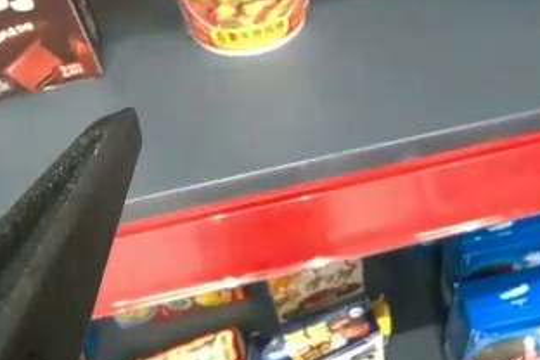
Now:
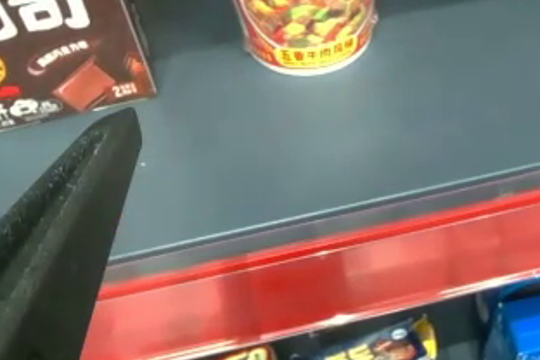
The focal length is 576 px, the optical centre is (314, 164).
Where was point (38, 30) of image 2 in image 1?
out of view
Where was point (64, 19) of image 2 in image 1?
[9, 2]
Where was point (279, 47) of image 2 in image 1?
[214, 29]
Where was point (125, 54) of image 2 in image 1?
[69, 35]
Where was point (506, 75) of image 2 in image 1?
[427, 53]
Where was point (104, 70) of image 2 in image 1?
[50, 50]
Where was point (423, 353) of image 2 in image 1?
[377, 329]
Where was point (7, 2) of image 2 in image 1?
out of view
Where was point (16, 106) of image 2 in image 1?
out of view
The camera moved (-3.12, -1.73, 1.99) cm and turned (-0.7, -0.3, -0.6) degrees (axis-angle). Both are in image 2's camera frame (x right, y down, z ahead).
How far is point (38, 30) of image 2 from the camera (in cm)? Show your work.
Match in image 1: out of view, so can't triangulate
Depth ~ 23.3 cm
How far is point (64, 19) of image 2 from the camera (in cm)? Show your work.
Match in image 1: (9, 2)
Lens distortion: small
Without the rotation = (9, 2) rotated by (0.7, 0.3, 0.6) degrees = (14, -8)
Disparity in x = 14 - 64 = -50 px
Pixels from centre = 14 - 314 = -300 px
Depth = (focal length * move right - pixels from centre * move ahead) / disparity = (576 * (-3.12) - (-300) * 1.99) / (-50) = (-1797.12 - (-597)) / (-50) = -1200.12 / (-50) = 24.0 cm
